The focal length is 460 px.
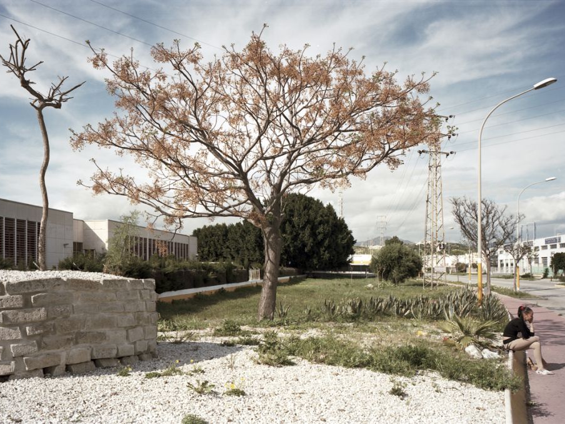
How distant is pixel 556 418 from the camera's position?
592 centimetres

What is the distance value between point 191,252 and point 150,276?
26.6 metres

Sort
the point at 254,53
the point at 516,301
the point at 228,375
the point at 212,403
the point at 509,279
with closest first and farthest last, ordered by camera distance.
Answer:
the point at 212,403, the point at 228,375, the point at 254,53, the point at 516,301, the point at 509,279

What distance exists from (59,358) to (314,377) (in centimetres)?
338

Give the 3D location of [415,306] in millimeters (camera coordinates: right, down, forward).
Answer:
(4058, 2877, 14173)

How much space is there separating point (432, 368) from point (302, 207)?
3810 centimetres

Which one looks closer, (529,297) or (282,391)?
(282,391)

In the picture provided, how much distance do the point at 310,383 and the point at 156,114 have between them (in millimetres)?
8556

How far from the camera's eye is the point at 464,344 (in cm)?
908

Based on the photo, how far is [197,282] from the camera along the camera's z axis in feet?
76.1

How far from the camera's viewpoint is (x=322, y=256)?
45.6 meters

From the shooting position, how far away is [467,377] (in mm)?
7001

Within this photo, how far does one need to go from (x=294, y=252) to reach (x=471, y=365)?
3818 cm

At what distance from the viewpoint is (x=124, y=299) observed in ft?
22.0

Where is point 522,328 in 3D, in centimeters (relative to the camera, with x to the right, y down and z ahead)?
(465, 226, 905)

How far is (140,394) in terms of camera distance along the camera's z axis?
5279 mm

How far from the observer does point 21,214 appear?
796 inches

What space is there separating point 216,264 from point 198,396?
22850 millimetres

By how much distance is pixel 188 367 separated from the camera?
6.63m

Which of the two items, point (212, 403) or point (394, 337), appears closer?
point (212, 403)

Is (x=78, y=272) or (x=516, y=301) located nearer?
(x=78, y=272)

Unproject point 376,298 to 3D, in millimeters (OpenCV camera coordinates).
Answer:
(2854, 2630, 14048)

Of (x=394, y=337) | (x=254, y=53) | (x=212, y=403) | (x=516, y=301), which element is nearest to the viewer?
(x=212, y=403)
